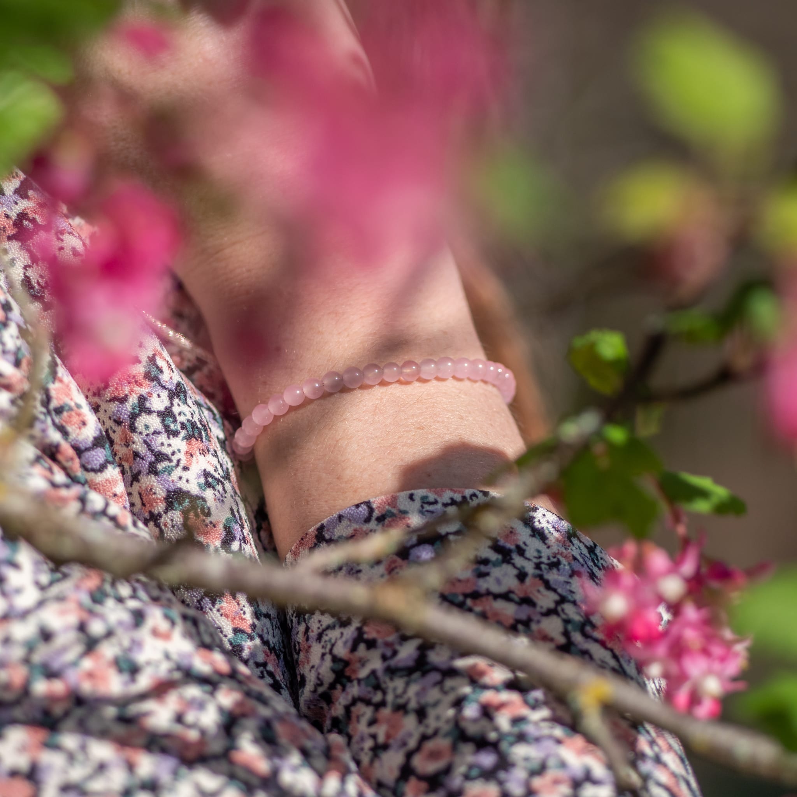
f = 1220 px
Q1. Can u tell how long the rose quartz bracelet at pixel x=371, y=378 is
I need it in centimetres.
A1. 6.2 cm

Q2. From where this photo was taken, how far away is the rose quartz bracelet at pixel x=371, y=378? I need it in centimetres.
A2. 26.6 cm

